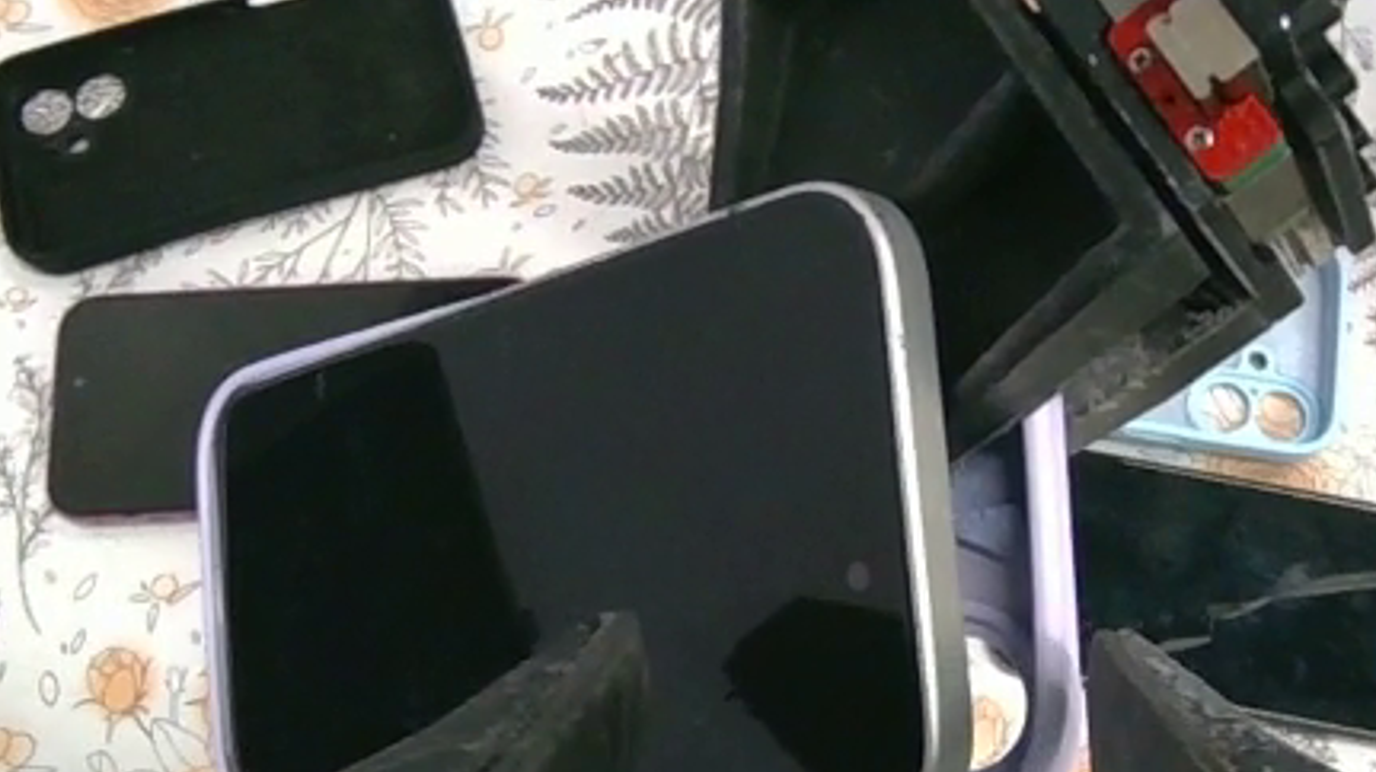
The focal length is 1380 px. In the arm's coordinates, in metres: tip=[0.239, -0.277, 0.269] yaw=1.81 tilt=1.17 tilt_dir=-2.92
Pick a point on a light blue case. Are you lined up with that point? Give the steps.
Light blue case: at (1262, 409)
Spot straight below the gripper: (848, 662)
Error right in the picture: about 0.132 m
Error up in the picture: about 0.123 m
Picture right, in the arm's axes = (cos(yaw), sin(yaw)) = (cos(1.81), sin(1.81)) = (-0.237, 0.972)
Picture up, in the arm's axes = (-sin(yaw), cos(yaw)) = (-0.972, -0.237)
Move = error right * picture right + error up * picture up = 0.132 * (-0.237, 0.972) + 0.123 * (-0.972, -0.237) = (-0.151, 0.099) m
Target = tip + move = (0.239, -0.277) + (-0.151, 0.099) = (0.088, -0.178) m
Distance to move = sqrt((-0.151)^2 + 0.099^2) = 0.181 m
Lined up (within 0.02 m)? 0.181 >= 0.02, so no
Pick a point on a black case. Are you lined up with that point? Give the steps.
Black case: at (301, 90)
Spot straight below the gripper: (848, 662)
Error right in the picture: about -0.175 m
Error up in the picture: about 0.228 m
Picture right, in the arm's axes = (cos(yaw), sin(yaw)) = (cos(1.81), sin(1.81)) = (-0.237, 0.972)
Picture up, in the arm's axes = (-sin(yaw), cos(yaw)) = (-0.972, -0.237)
Move = error right * picture right + error up * picture up = -0.175 * (-0.237, 0.972) + 0.228 * (-0.972, -0.237) = (-0.180, -0.224) m
Target = tip + move = (0.239, -0.277) + (-0.180, -0.224) = (0.059, -0.501) m
Distance to move = sqrt((-0.180)^2 + (-0.224)^2) = 0.287 m
Lined up (within 0.02 m)? 0.287 >= 0.02, so no
